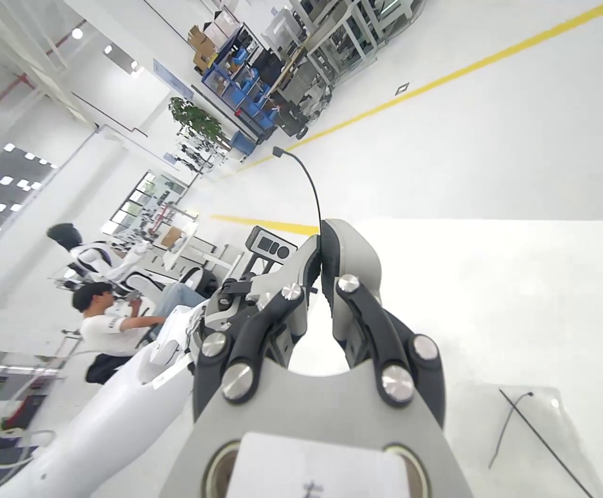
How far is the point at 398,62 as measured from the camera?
8.028ft

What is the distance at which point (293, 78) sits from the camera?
352.7cm

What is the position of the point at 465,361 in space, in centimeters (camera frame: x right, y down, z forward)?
(20.4, 18.1, 29.4)

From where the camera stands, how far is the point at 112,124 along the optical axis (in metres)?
5.081

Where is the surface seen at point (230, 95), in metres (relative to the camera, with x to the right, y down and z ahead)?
(-1.873, -2.887, 4.391)

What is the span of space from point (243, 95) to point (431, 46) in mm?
3586

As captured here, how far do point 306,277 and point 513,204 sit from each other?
1.273 m

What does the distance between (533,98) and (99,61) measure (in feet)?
25.006

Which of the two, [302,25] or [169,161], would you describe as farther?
[169,161]

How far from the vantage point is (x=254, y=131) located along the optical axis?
16.201ft

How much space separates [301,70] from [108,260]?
375.8 cm

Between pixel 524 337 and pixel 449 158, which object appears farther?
pixel 449 158

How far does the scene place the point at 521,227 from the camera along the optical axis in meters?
0.333

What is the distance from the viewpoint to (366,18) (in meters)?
2.895

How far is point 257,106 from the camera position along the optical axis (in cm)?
442.9

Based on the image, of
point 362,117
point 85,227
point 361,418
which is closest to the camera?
point 361,418

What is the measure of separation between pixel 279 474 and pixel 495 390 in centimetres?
34.9

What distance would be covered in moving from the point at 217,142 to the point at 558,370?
20.157 ft

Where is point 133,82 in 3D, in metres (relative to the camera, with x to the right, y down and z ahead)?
(-4.409, -3.537, 4.951)

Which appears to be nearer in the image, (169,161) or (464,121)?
(464,121)

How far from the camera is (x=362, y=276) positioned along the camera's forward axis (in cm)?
8.2

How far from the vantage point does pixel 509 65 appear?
1.371 meters

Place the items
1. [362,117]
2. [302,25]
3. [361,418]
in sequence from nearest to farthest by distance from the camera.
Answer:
[361,418] → [362,117] → [302,25]
